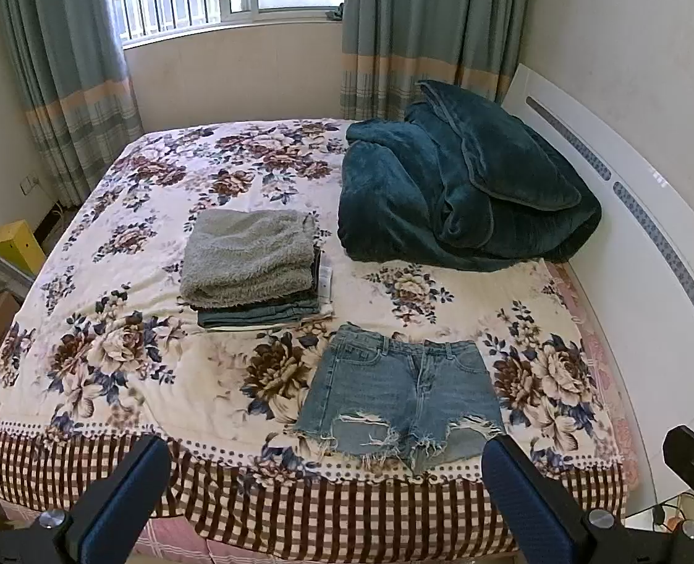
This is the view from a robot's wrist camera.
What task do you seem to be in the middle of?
I seem to be folding clothes and stacking them on a bed.
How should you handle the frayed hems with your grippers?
Gently, without snagging the loose threads.
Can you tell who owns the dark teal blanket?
No, I can't tell who owns it from a photo.
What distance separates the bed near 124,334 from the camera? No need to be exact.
94 centimetres
